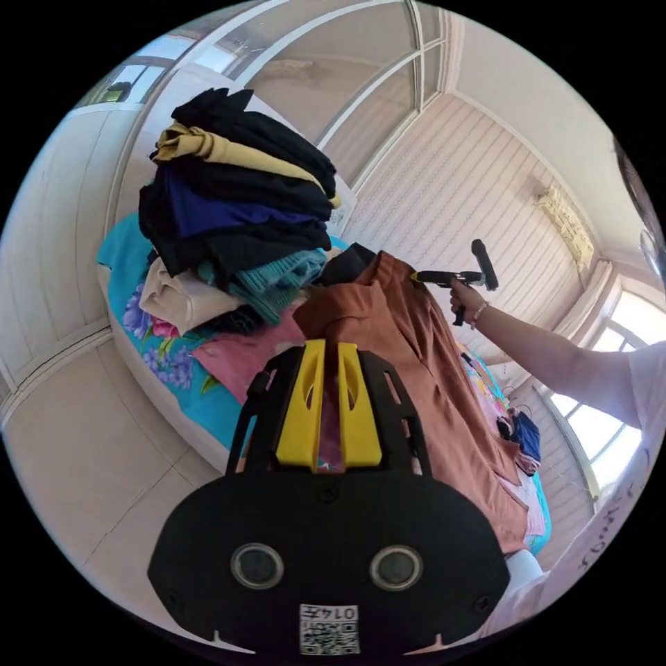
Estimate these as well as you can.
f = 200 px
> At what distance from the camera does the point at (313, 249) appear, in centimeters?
Around 34.6 centimeters.
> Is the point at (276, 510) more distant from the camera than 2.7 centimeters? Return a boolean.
true
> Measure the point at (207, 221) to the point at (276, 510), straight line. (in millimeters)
246 millimeters or so.
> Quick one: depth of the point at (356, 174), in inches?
Around 61.1 inches.
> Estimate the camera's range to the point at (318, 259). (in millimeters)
Around 350 millimeters.
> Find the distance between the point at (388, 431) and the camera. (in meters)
0.068 meters.
